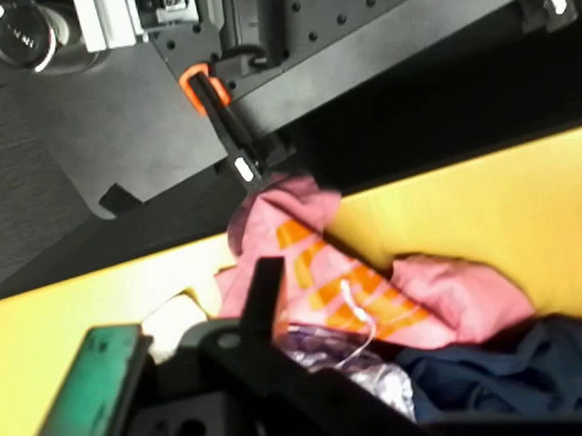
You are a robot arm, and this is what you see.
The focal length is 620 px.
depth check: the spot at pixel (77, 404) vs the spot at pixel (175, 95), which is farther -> the spot at pixel (175, 95)
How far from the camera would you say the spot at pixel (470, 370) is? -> 0.513 meters
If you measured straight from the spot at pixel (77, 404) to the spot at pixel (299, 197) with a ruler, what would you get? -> 0.452 meters
